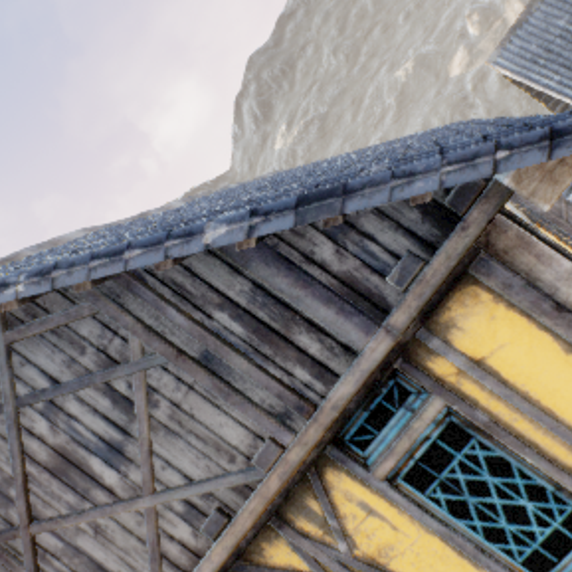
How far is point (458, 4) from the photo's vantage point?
7214 cm

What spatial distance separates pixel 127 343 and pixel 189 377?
473 millimetres

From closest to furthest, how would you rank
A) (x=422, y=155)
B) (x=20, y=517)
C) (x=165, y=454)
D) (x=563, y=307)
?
1. (x=422, y=155)
2. (x=563, y=307)
3. (x=165, y=454)
4. (x=20, y=517)

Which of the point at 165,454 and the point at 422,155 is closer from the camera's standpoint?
the point at 422,155

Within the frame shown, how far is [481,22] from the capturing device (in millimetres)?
62353

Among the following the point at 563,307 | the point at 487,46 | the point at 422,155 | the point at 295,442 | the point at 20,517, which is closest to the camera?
the point at 422,155

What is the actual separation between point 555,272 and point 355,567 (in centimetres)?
248

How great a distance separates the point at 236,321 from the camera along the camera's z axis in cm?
406

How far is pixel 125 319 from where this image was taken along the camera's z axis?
164 inches

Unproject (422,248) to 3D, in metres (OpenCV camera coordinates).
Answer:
(0.80, -0.23, 3.70)

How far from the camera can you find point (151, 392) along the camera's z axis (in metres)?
4.32

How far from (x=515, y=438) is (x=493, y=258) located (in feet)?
3.84

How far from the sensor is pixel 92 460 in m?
4.56

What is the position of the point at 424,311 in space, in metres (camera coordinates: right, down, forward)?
(0.87, 0.15, 4.00)

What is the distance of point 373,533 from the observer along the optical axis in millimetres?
4519

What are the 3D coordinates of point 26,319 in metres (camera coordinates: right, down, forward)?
(-1.79, 0.22, 4.38)

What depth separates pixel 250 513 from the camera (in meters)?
4.33

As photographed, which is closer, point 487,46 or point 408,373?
point 408,373

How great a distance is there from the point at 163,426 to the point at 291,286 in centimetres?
138

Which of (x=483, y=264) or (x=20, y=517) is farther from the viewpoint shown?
(x=20, y=517)

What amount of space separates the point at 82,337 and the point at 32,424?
32.2 inches

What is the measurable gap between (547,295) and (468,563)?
195cm

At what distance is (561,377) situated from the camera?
3970 millimetres
